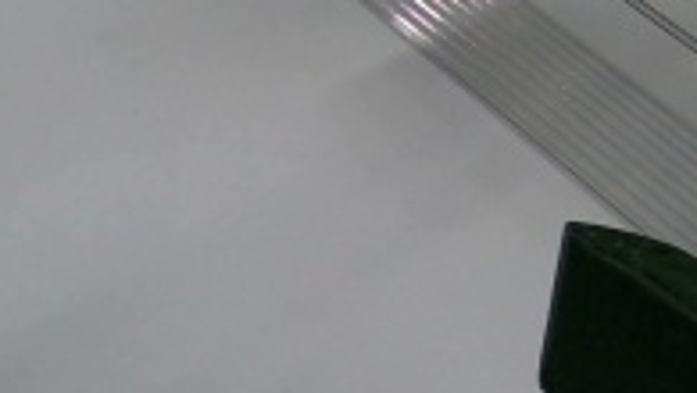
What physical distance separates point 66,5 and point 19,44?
34 mm

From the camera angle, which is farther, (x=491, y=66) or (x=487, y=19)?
(x=487, y=19)

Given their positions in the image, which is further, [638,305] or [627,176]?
[627,176]

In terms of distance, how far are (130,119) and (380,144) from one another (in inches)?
4.00

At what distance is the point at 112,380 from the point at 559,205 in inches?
8.03

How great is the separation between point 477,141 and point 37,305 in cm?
20.3

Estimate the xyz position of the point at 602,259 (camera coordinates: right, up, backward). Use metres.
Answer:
(0.030, -0.008, -0.099)

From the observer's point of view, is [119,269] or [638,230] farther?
[638,230]

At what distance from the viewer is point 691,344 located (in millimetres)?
86

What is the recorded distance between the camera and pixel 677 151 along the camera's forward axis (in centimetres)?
39.4

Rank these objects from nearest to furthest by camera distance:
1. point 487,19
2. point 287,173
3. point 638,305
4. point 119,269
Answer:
point 638,305
point 119,269
point 287,173
point 487,19

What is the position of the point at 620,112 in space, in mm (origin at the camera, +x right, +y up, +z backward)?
(125, 38, -398)

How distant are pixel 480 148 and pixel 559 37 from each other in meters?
0.112

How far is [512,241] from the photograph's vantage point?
31.5cm

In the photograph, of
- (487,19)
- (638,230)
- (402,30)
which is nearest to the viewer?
(638,230)

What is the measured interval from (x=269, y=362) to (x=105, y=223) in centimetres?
7.1

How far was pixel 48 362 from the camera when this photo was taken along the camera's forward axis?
0.208m

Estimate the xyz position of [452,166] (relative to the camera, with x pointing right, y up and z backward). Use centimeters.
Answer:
(4.0, 1.2, -33.1)

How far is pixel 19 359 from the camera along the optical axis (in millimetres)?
205

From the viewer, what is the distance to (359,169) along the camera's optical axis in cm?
31.0

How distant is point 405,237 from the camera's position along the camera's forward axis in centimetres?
29.5

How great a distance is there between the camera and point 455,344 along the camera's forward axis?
10.61 inches

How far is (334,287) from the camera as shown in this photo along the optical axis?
0.874ft
